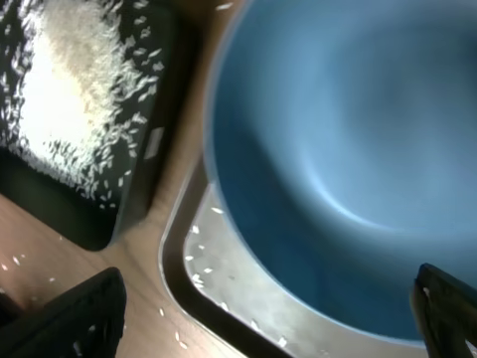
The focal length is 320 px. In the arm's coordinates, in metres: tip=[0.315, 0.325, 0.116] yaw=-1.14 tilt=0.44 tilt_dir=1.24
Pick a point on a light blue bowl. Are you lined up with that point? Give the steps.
Light blue bowl: pixel (396, 125)
Spot straight below the gripper: (325, 208)
Offset right in the image ≈ 0.040 m
Offset up in the image ≈ 0.053 m
Image right, in the arm's axes = (cos(yaw), sin(yaw)) = (cos(-1.14), sin(-1.14)) = (0.418, -0.909)
Image up, in the arm's axes = (-sin(yaw), cos(yaw)) = (0.909, 0.418)
Move = offset right × image right + offset up × image up = 0.040 × (0.418, -0.909) + 0.053 × (0.909, 0.418) = (0.065, -0.014) m
Target = tip + move = (0.315, 0.325) + (0.065, -0.014) = (0.380, 0.311) m
Distance to move = √(0.065² + (-0.014)²) = 0.066 m
Lined up (within 0.02 m)? 0.066 ≥ 0.02, so no
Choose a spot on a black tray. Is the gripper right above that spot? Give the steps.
Black tray: pixel (85, 223)
Spot straight below the gripper: (325, 208)
Offset right in the image ≈ -0.193 m
Offset up in the image ≈ -0.026 m
Image right, in the arm's axes = (cos(yaw), sin(yaw)) = (cos(-1.14), sin(-1.14)) = (0.418, -0.909)
Image up, in the arm's axes = (-sin(yaw), cos(yaw)) = (0.909, 0.418)
Move = offset right × image right + offset up × image up = -0.193 × (0.418, -0.909) + (-0.026) × (0.909, 0.418) = (-0.104, 0.165) m
Target = tip + move = (0.315, 0.325) + (-0.104, 0.165) = (0.211, 0.490) m
Distance to move = √((-0.104)² + 0.165²) = 0.195 m
Lined up (within 0.02 m)? 0.195 ≥ 0.02, so no
